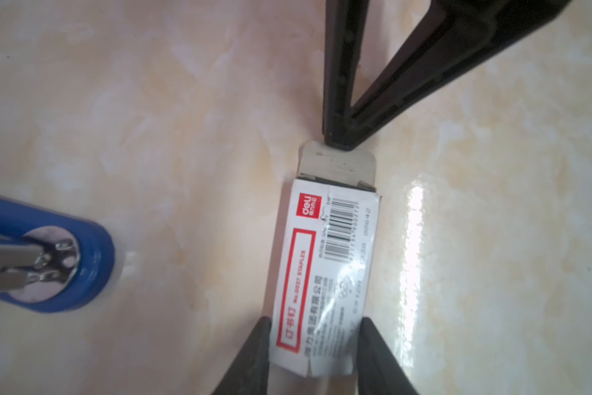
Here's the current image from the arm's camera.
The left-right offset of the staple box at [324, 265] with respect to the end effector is 0.5cm to the right.
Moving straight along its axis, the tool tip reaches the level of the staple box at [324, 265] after 0.9cm.
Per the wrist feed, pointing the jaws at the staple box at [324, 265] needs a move up.
